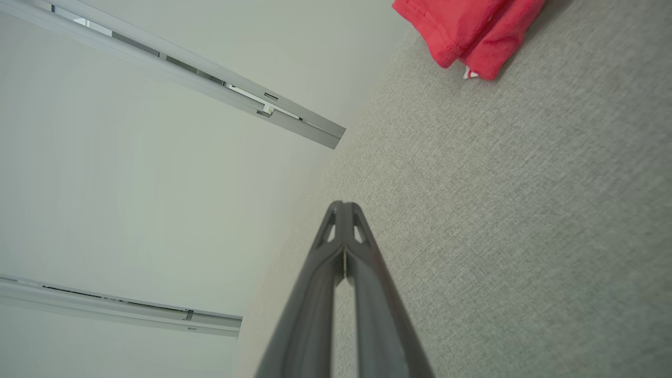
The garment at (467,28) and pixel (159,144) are 657mm apart.
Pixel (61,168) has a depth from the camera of 573mm.
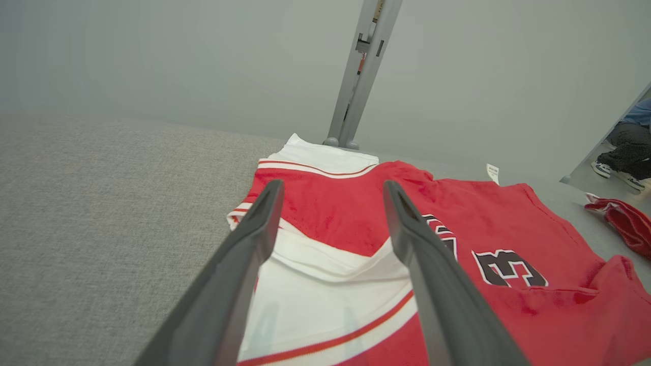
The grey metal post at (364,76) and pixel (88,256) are 583mm apart.
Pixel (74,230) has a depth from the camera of 164mm.
